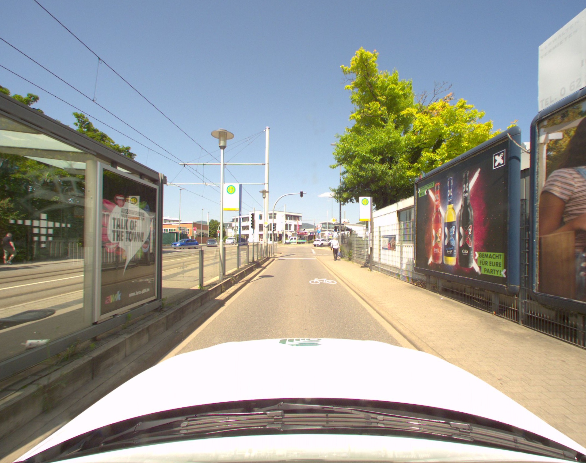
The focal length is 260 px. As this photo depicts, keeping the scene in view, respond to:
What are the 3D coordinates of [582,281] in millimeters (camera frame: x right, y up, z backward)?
(3680, -630, -3221)

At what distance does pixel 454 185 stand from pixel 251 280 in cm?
727

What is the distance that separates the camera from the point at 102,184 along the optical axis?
314 centimetres

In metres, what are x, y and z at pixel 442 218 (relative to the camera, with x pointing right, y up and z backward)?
(3.77, 0.32, -6.48)

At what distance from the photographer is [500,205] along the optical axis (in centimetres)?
458

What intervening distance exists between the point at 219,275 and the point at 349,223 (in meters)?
19.1

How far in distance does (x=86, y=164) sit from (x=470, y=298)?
7339 mm

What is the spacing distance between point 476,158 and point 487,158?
320 mm

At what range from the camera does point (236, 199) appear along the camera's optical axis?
1156 centimetres

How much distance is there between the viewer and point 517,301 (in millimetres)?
4829

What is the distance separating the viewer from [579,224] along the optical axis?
3274 mm

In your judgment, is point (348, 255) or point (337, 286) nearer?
point (337, 286)

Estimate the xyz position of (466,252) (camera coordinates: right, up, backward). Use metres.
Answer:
(3.75, -0.45, -5.53)

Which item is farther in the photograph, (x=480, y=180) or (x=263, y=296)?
(x=263, y=296)

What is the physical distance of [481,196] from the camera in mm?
5123

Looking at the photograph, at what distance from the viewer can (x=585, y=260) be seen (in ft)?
10.5

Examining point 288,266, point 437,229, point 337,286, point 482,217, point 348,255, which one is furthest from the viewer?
point 348,255

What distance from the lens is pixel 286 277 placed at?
10.7m

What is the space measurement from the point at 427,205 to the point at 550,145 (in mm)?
3475

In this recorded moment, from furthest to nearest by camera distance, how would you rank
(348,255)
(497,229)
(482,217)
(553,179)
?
1. (348,255)
2. (482,217)
3. (497,229)
4. (553,179)

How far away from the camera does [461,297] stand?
597 cm

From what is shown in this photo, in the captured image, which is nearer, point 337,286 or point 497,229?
point 497,229

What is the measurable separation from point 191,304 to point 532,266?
5843 mm
